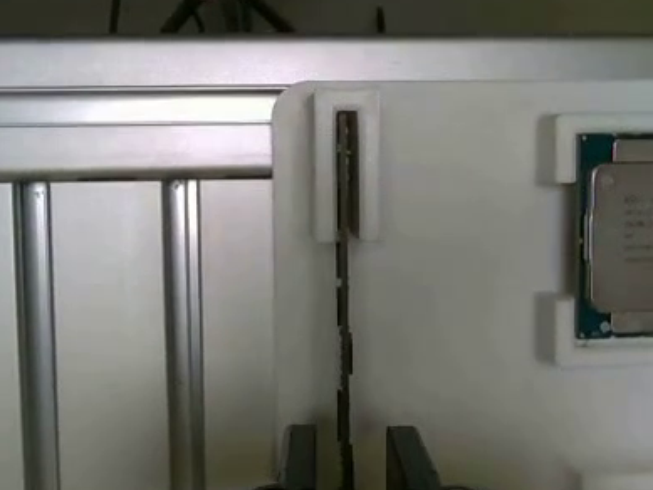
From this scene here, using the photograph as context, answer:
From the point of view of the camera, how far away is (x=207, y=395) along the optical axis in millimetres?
183

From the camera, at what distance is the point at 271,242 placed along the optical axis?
0.18 metres

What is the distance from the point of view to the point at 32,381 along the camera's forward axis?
7.04 inches

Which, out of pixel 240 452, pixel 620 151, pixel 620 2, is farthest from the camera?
pixel 620 2

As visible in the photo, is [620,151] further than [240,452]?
No

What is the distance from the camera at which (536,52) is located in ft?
0.58

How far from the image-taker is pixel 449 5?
1029mm

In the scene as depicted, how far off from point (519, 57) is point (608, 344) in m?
0.08

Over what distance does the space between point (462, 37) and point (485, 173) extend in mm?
38

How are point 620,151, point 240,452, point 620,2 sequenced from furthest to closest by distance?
1. point 620,2
2. point 240,452
3. point 620,151

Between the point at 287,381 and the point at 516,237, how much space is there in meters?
0.07

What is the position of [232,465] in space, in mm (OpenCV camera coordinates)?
(-26, 61, 186)

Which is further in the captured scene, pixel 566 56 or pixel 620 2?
pixel 620 2

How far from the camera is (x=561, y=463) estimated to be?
7.19 inches

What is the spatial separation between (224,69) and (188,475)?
0.11 meters

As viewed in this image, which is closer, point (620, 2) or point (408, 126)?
point (408, 126)

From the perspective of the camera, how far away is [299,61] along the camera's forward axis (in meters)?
0.17

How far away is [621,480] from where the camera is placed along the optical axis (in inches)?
7.13

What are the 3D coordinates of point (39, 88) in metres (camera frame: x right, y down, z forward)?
(-0.076, -0.042, 0.170)

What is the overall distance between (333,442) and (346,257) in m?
0.05

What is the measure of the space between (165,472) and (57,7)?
98.9cm

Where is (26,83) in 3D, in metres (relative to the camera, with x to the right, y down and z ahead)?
(-0.079, -0.043, 0.169)

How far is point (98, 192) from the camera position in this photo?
17.5 cm
